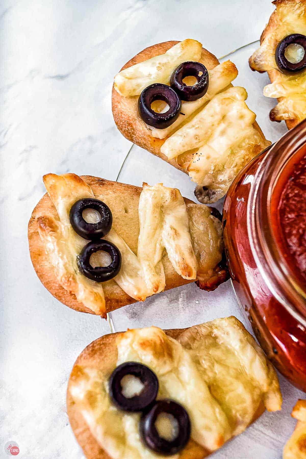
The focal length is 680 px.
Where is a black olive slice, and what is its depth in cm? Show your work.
Pixel: (153, 430)
Endpoints: (162, 453), (168, 399)
Size in the image = sqrt((168 - 162)**2 + (453 - 399)**2) = 54 px
Real size ~ 1.7 cm
Depth = focal length * real size / size in the image = 680 * 1.7 / 54 = 21.4 cm
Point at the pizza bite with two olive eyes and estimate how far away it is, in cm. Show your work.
Pixel: (120, 242)
Endpoints: (28, 237), (222, 247)
Size in the image = sqrt((222 - 28)**2 + (247 - 237)**2) = 194 px
Real size ~ 7.1 cm
Depth = focal length * real size / size in the image = 680 * 7.1 / 194 = 24.9 cm
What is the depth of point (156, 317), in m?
0.268
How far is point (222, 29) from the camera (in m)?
0.308
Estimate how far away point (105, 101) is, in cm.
30.3
